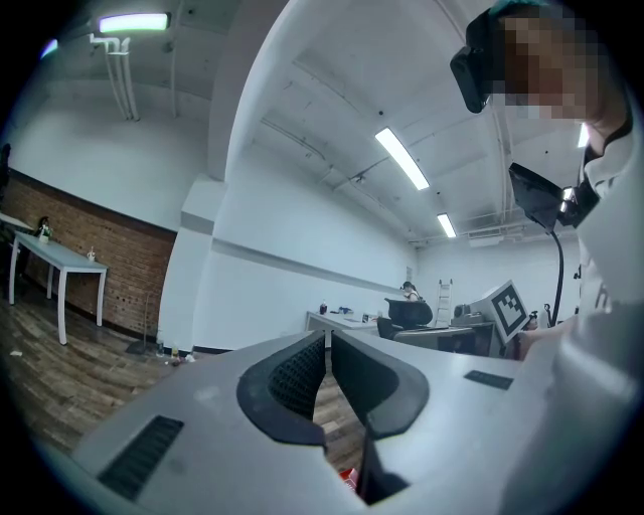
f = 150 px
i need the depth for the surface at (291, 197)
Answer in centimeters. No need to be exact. 228 cm
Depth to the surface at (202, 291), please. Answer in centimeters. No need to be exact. 155 cm
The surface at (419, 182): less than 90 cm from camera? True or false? False
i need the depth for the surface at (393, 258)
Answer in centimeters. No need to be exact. 393 cm
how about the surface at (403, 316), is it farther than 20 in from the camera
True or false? True
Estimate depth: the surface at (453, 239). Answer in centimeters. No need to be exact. 406 cm
